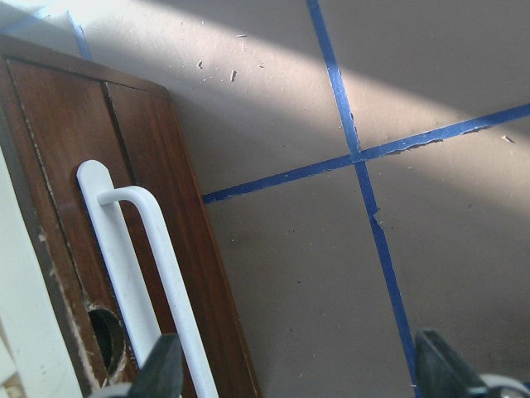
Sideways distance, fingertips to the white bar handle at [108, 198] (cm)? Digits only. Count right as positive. -10.6
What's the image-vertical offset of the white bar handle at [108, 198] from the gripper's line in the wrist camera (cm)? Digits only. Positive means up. +5.2
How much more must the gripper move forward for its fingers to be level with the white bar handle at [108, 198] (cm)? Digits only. 7.1
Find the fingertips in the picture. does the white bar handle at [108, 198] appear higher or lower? higher
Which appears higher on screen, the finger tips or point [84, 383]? the finger tips
